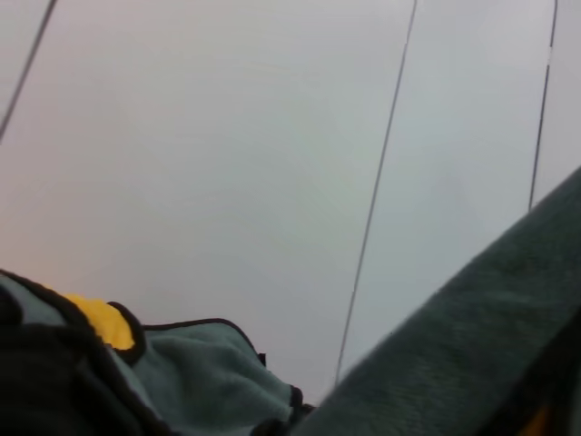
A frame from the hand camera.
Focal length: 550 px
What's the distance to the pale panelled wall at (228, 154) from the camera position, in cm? 55.8 centimeters
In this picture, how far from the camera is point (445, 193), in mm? 839 millimeters
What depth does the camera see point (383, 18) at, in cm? 74.4 centimeters
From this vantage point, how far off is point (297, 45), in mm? 633 millimeters
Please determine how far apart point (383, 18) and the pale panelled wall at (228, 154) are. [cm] 33.4 centimeters
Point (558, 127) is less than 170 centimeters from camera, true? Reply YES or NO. YES
